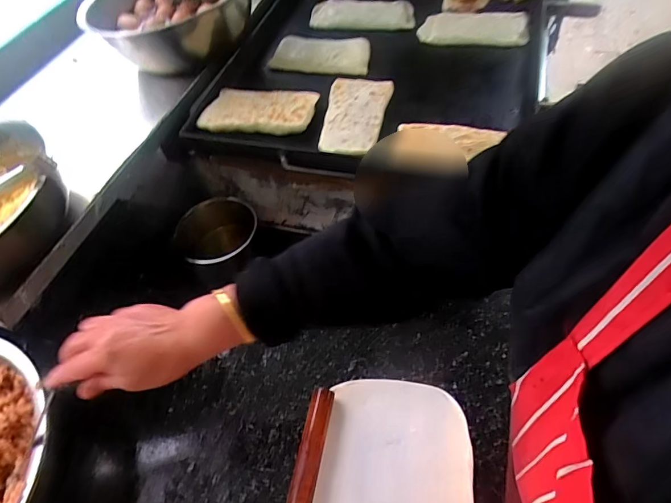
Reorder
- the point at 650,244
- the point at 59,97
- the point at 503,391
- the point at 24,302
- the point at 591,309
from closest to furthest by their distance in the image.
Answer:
1. the point at 650,244
2. the point at 591,309
3. the point at 24,302
4. the point at 503,391
5. the point at 59,97

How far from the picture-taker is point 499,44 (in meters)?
0.734

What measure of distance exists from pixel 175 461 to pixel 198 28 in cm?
61.3

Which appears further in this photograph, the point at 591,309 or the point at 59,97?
the point at 59,97

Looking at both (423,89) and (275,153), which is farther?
(423,89)

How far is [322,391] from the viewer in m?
0.552

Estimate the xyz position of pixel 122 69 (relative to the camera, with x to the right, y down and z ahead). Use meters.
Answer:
(-0.397, -0.340, 0.786)

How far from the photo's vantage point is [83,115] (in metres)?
0.910

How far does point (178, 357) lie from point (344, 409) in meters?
0.264

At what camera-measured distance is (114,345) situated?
0.375 metres

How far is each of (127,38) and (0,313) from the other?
16.46 inches

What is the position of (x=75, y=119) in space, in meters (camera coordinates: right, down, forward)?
(-0.563, -0.287, 0.916)

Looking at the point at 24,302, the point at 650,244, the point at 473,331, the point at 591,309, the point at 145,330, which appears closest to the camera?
the point at 650,244

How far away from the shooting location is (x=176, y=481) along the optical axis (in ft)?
1.763

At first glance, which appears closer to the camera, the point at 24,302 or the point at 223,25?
the point at 24,302

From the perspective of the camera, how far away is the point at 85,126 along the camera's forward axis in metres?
0.931

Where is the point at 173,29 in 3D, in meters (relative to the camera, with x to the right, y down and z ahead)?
(-0.237, -0.325, 0.618)

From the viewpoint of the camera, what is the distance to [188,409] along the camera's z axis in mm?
593

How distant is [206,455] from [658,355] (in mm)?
527

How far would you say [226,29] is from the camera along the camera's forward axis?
0.709 m

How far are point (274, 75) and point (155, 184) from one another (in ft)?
1.085

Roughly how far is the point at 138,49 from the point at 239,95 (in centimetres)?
16.2

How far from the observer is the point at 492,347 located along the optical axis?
0.600 metres
